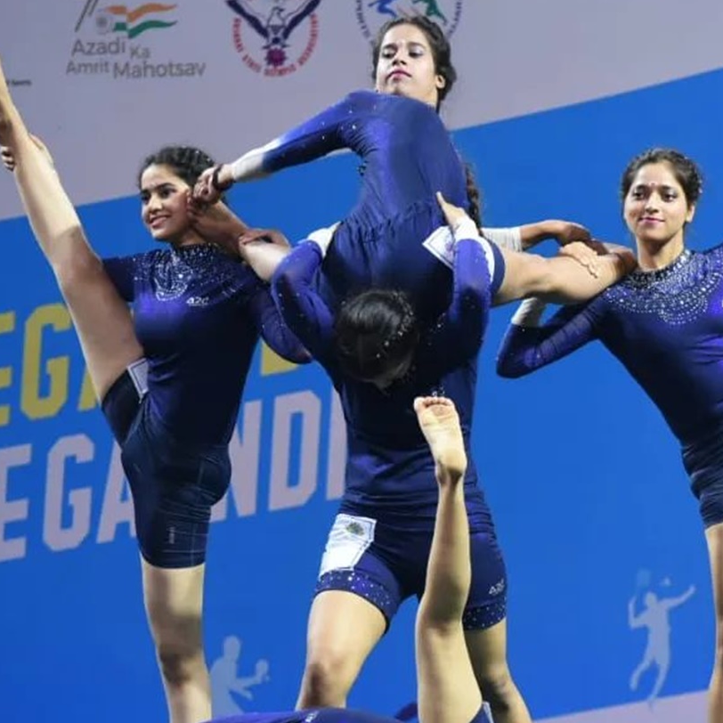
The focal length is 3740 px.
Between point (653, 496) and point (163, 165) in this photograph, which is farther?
point (653, 496)

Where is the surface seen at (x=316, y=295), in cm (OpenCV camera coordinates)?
(-9, -13, 725)

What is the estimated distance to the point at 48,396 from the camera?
39.0ft

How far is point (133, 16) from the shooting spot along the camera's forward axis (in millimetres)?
11822

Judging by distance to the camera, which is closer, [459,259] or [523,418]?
[459,259]

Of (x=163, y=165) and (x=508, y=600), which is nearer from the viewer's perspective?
(x=163, y=165)

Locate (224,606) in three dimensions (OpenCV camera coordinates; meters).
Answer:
(-0.42, 0.76, 11.61)

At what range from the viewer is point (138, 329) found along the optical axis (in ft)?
27.6

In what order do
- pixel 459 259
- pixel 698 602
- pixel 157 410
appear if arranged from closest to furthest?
pixel 459 259, pixel 157 410, pixel 698 602

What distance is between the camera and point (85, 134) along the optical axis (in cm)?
1190

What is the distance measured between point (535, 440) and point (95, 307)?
119 inches

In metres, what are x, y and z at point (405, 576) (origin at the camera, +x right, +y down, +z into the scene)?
(0.09, 0.43, 7.55)

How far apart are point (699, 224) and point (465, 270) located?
14.4ft

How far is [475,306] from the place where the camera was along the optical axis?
709 cm

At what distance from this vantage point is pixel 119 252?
11.7m

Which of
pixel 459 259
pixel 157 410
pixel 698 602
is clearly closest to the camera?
pixel 459 259

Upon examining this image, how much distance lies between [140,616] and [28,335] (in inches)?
39.1

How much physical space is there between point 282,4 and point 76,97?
733mm

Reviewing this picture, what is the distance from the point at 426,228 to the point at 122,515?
442 centimetres

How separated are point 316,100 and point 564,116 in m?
0.78

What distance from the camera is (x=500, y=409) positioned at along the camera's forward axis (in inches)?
452

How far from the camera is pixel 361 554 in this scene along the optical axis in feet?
24.5

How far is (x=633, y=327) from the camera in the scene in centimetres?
813
